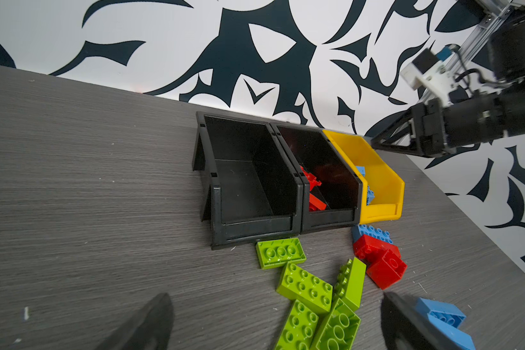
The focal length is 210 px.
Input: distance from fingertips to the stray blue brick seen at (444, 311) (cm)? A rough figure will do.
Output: 32
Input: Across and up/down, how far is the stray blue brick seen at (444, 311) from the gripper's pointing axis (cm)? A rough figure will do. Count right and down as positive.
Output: [23, 19]
